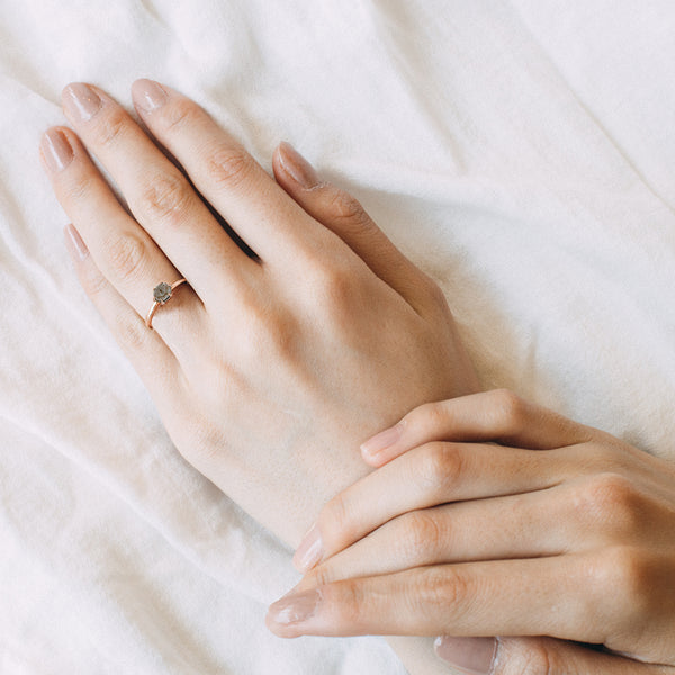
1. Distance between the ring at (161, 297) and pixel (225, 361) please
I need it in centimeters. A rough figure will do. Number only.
3
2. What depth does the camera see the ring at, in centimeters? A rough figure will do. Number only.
37
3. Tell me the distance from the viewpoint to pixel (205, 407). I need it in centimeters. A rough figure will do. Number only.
37
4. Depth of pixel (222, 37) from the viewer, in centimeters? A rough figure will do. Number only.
39
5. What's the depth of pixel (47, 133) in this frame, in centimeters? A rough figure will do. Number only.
39
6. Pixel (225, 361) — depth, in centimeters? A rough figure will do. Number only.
37
